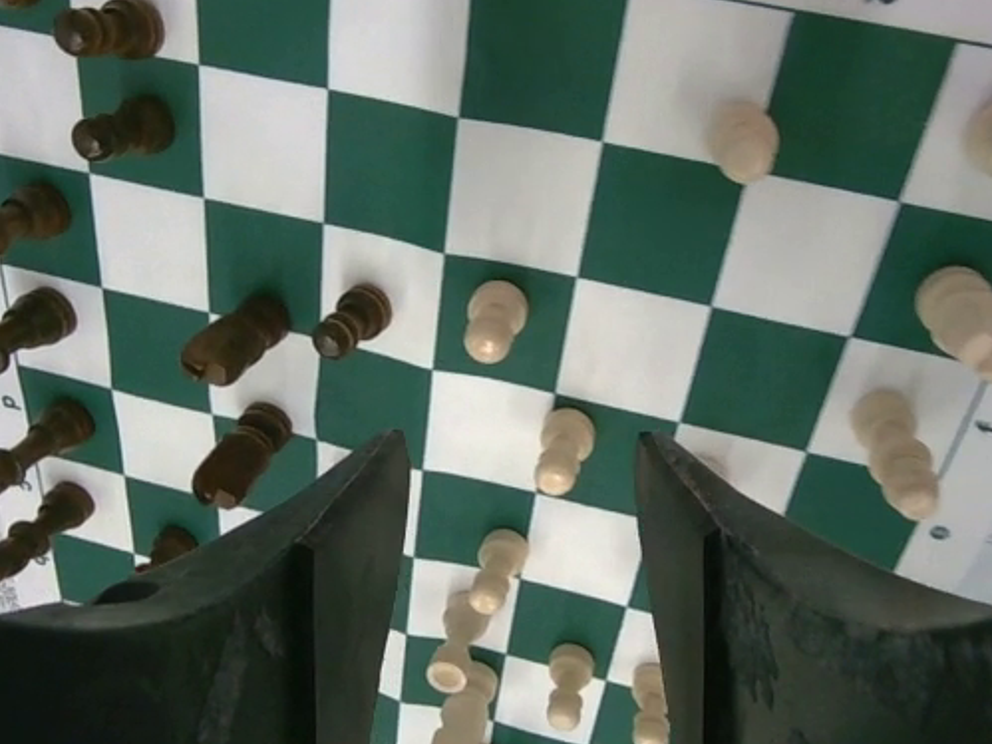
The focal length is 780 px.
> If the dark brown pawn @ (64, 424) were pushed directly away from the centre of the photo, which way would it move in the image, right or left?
Left.
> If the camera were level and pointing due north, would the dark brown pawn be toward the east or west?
West.
